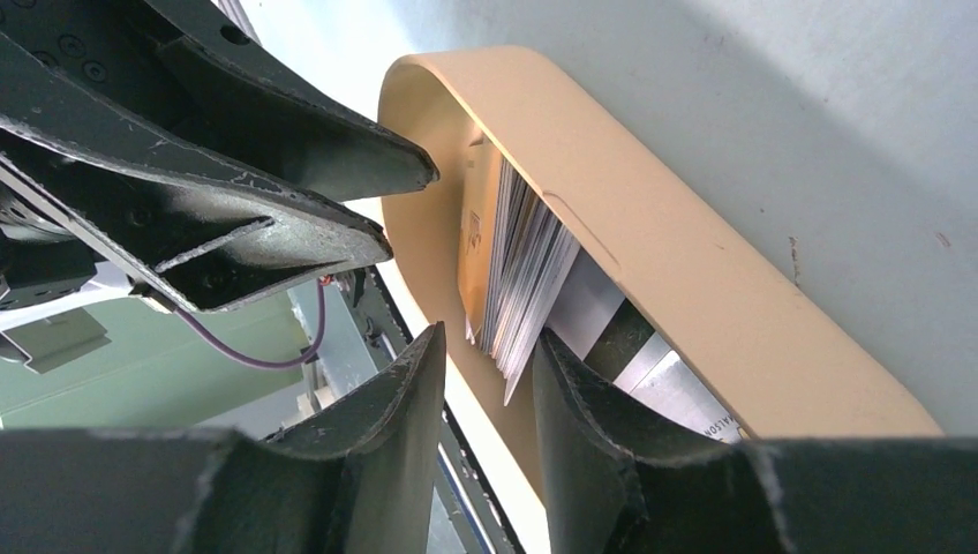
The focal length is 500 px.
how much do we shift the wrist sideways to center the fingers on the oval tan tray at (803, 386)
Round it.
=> 0.06 m right.
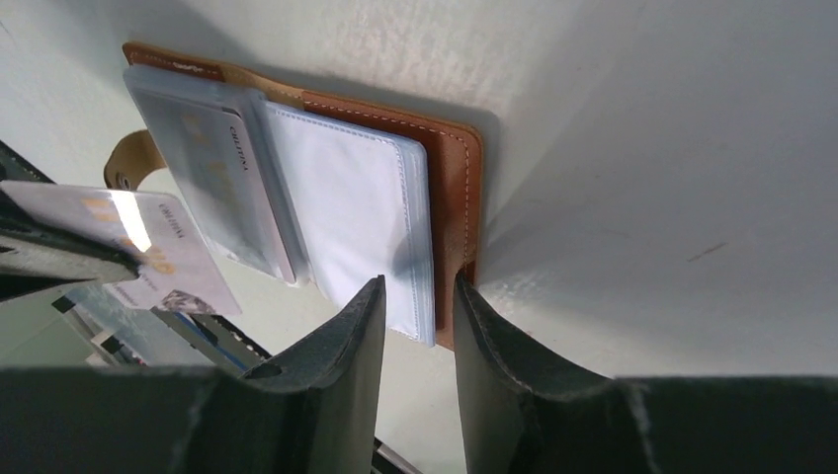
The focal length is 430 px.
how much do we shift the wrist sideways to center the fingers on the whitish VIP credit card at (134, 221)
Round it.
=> 0.10 m left.
